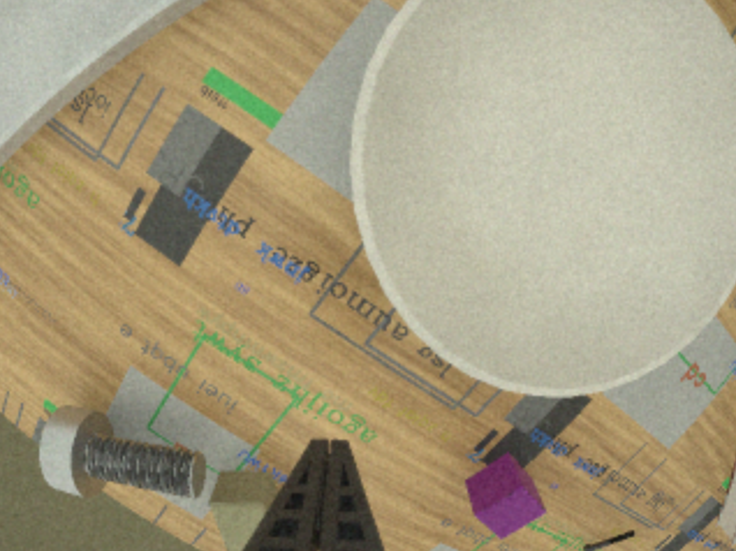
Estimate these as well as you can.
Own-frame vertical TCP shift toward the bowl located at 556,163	Up
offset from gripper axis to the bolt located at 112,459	Left by 9 cm; down by 2 cm
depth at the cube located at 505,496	16 cm
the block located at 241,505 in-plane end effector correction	Left by 4 cm; down by 4 cm
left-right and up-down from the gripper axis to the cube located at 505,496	Right by 7 cm; down by 4 cm
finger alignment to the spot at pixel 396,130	Right by 2 cm; up by 9 cm
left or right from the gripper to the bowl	Right
